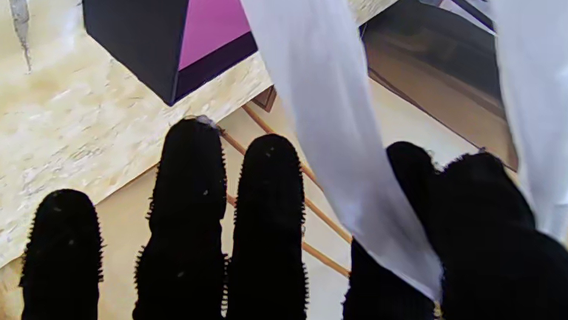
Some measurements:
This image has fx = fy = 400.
- How far back from the lens is the box seen at (147, 0)?
- 7.6in
- What is the distance between the camera and the point at (387, 112)?
- 27.6in
- Can you measure the box seen at (147, 0) to the point at (427, 107)?
- 24.9in
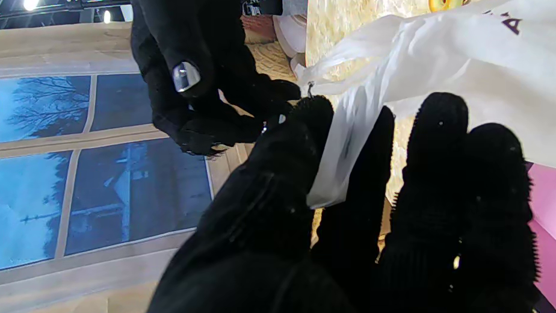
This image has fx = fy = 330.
- How far back from the lens is the point at (102, 203)?
- 22.7in
- What is the distance between the camera and the point at (186, 65)?
- 6.7in
- Can you measure the point at (82, 242) to the point at (186, 65)?
- 18.1in
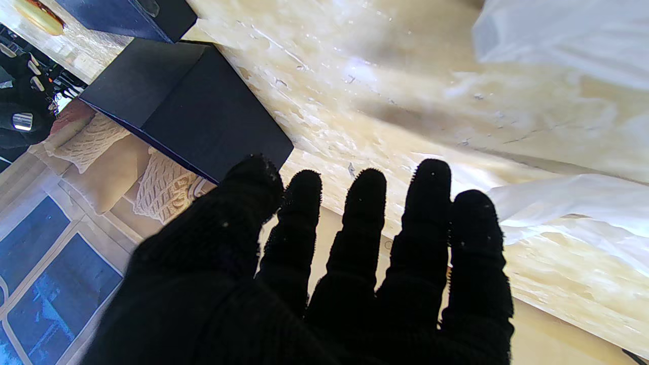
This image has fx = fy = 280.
- How far back from the lens is the point at (192, 176)?
- 25.7in
- What is the distance between the camera and the lid seen at (187, 112)?
- 7.6in
- Can you measure the lid seen at (187, 112) to the point at (192, 176)?
- 19.9in
